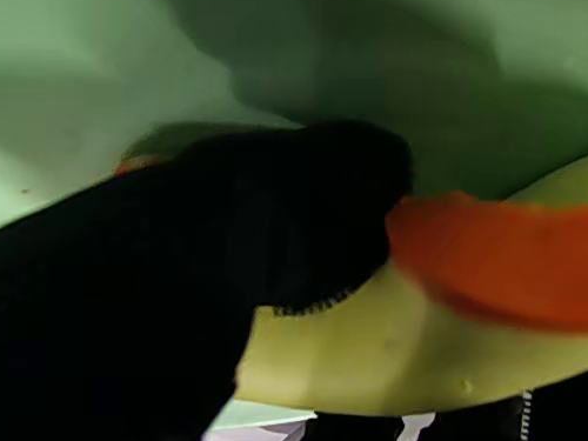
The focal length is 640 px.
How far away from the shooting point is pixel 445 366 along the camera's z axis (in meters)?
0.093

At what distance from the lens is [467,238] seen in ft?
0.280

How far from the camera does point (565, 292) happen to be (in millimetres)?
78

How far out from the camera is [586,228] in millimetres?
79

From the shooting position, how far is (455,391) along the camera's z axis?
9.5cm

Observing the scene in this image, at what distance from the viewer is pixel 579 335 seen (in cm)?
7.8
